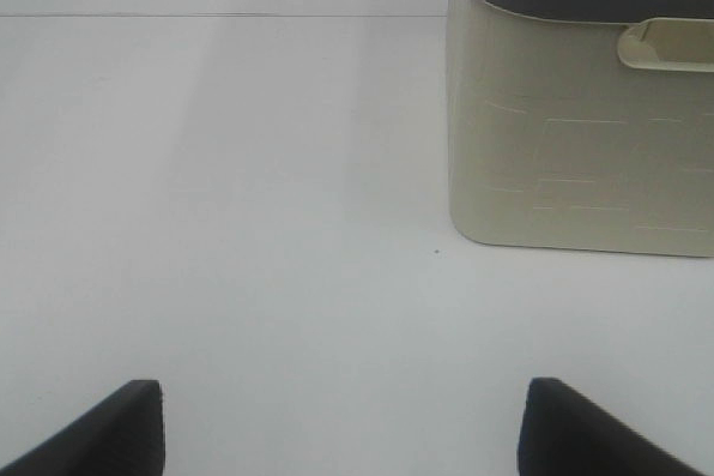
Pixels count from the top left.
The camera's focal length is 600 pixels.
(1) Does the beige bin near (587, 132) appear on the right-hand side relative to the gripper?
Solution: Yes.
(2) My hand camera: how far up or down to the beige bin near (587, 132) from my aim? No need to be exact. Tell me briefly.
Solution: Just 2 centimetres up.
